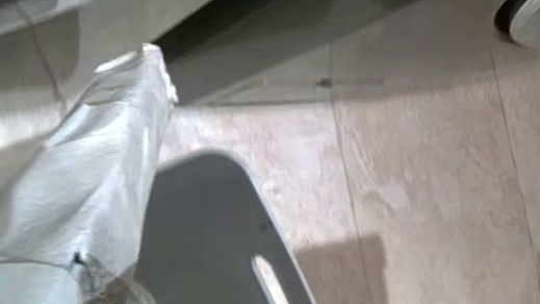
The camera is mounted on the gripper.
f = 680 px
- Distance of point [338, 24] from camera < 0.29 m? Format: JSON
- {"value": false}
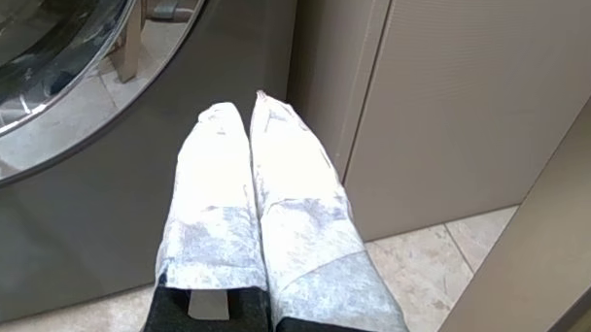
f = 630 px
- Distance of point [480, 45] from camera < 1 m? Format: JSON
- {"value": true}
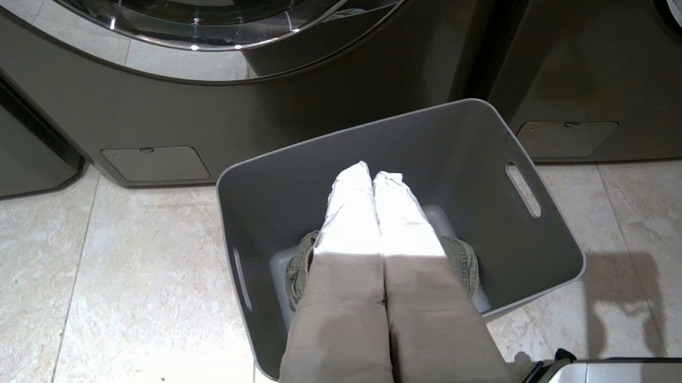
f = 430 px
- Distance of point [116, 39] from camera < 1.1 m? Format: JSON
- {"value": true}
